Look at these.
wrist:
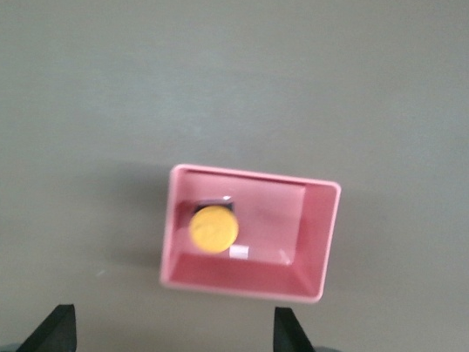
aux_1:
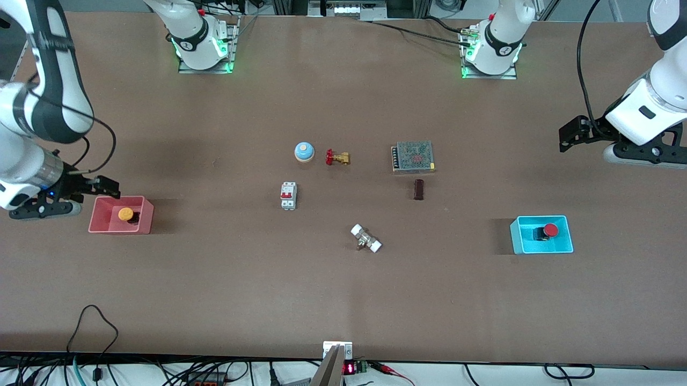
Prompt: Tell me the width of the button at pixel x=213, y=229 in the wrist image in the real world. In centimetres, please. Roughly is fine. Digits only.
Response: 4

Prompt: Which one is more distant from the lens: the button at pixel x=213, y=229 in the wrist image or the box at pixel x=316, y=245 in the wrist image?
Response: box

